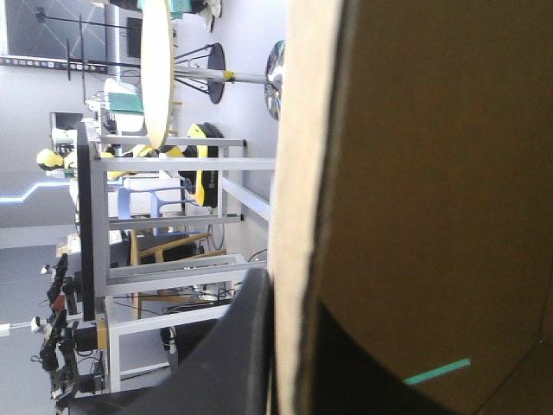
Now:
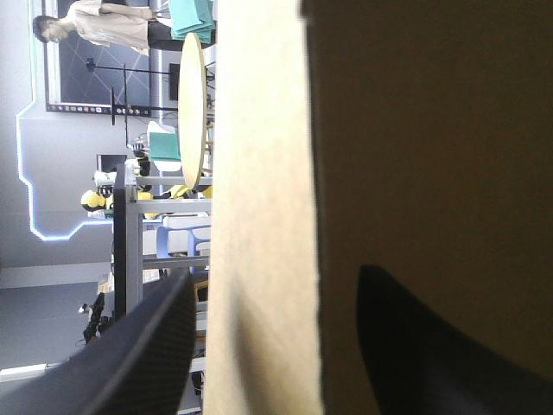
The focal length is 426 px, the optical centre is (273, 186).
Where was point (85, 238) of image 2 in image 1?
[40, 199]
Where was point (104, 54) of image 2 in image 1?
[54, 4]
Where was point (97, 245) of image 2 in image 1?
[53, 208]
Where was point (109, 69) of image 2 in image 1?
[61, 20]
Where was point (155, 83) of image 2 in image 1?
[112, 37]
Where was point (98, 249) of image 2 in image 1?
[55, 211]
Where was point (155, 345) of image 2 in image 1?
on the gripper
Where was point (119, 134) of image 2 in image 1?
[74, 91]
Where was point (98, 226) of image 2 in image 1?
[53, 187]
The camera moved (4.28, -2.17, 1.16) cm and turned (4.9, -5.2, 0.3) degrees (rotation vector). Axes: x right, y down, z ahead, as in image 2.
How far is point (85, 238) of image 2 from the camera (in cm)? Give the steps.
Match in image 1: (40, 199)
Lens distortion: small
Corrected for the turn = (40, 199) rotated by (-4.9, 5.2, -0.3) degrees = (87, 235)
Shift in y = 235 - 238 = -3 px, too small to triangulate
Depth by eye: about 593.7 cm
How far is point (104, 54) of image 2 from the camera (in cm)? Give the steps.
Match in image 1: (54, 4)
Lens distortion: small
Corrected for the turn = (54, 4) rotated by (-4.9, 5.2, -0.3) degrees = (106, 53)
Shift in x = 106 - 104 = 2 px, too small to triangulate
Depth by eye: about 592.9 cm
